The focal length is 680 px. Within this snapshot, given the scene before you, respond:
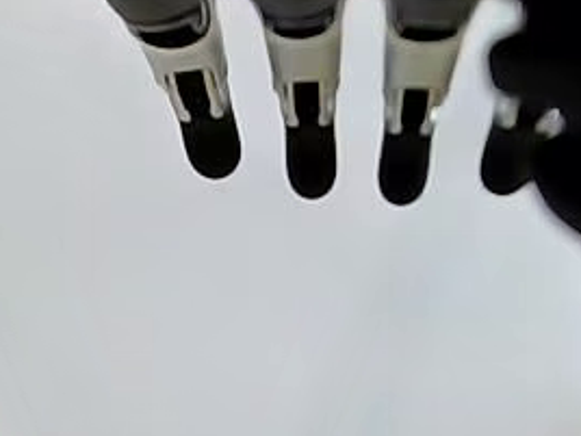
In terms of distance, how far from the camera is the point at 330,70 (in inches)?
5.10

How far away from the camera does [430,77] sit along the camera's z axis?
0.12 m

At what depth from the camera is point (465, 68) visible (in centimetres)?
38.5

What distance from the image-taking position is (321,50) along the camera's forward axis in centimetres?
12.3

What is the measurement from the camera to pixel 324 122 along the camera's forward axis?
15.1cm
